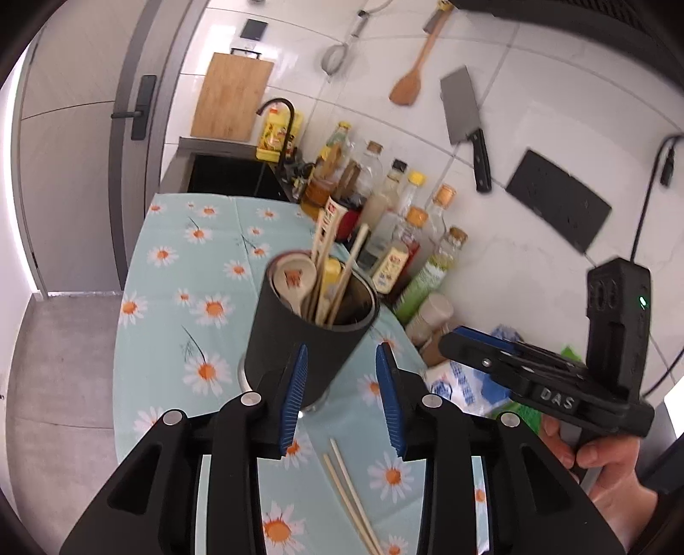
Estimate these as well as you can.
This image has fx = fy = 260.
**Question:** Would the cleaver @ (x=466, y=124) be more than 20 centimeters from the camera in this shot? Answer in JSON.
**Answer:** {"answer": true}

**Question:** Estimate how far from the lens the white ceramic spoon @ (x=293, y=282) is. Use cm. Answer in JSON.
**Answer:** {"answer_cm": 25.7}

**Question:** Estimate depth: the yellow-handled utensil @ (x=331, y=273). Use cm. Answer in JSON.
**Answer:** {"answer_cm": 26.4}

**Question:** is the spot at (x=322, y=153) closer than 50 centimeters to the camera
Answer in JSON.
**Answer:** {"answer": false}

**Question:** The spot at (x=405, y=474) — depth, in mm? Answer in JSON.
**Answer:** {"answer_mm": 266}

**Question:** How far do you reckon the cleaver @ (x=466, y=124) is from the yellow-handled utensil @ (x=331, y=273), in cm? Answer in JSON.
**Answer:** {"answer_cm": 40.3}

